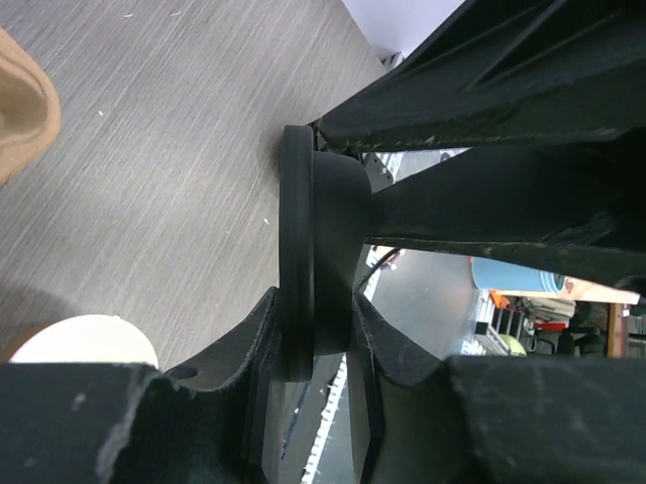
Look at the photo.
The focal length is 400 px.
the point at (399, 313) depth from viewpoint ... 0.66m
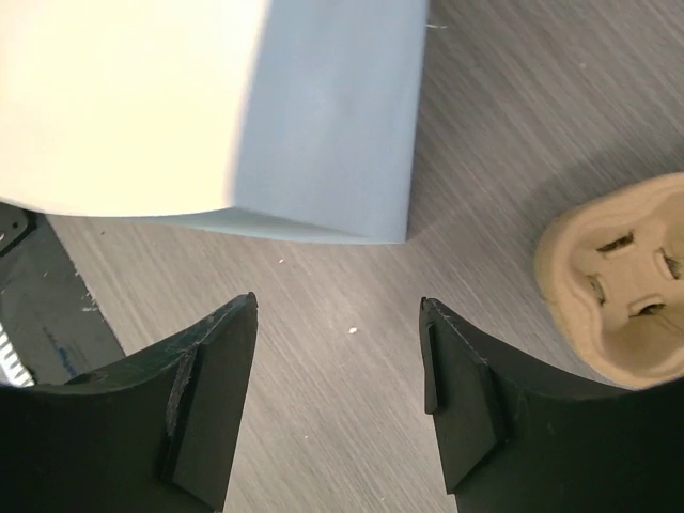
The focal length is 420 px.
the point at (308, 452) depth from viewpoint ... 0.34m
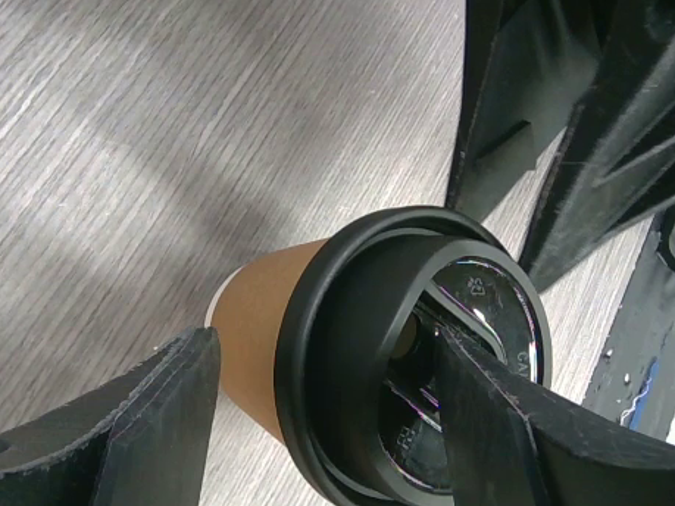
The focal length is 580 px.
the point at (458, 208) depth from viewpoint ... 0.19m
